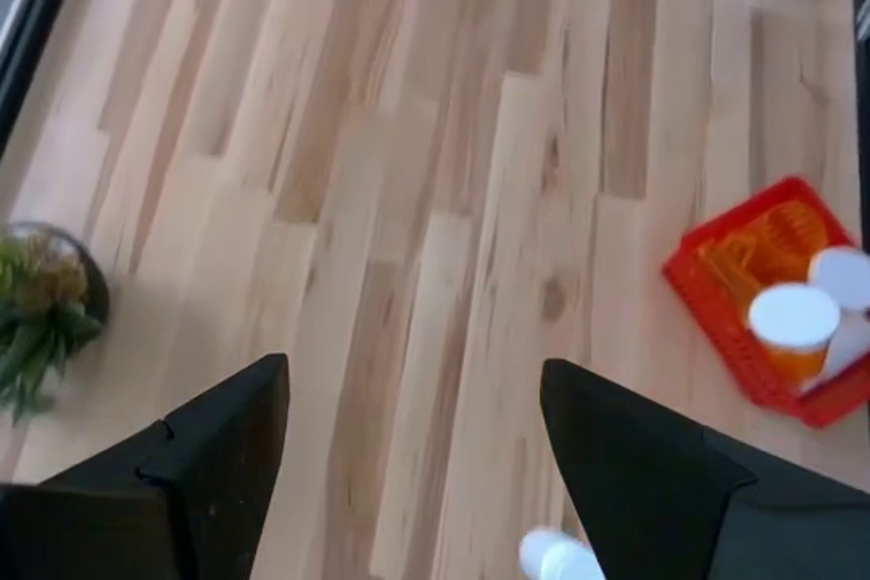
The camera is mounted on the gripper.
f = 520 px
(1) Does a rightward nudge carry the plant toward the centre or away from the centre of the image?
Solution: toward the centre
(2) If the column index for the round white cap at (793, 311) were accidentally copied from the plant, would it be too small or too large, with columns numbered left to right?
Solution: too small
